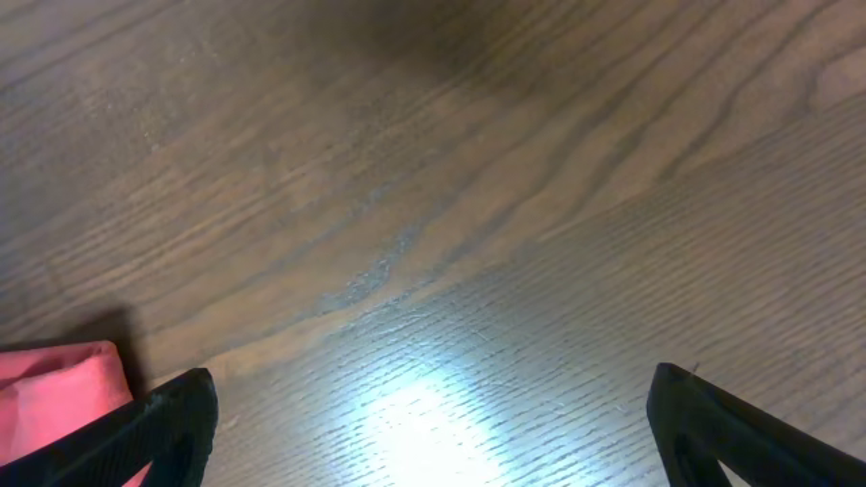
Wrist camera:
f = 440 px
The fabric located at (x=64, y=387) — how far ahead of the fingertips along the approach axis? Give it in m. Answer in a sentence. Counting only the direction the gripper points, the fabric located at (x=64, y=387) is ahead of the jaw tips by 0.093m.
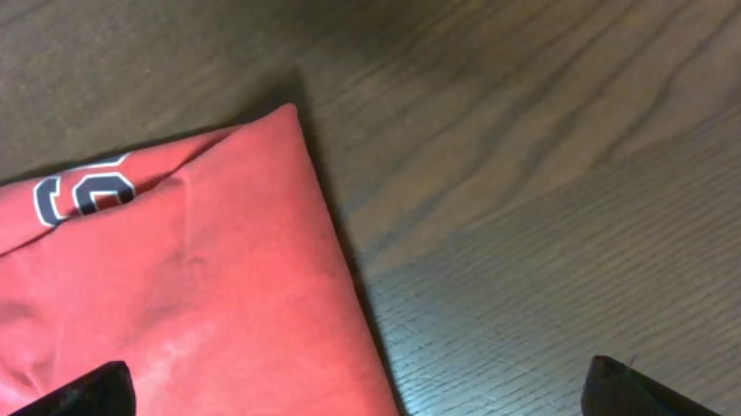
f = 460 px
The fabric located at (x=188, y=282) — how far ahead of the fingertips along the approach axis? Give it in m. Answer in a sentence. Counting only the direction the gripper points, the fabric located at (x=188, y=282) is ahead of the jaw tips by 0.098m.
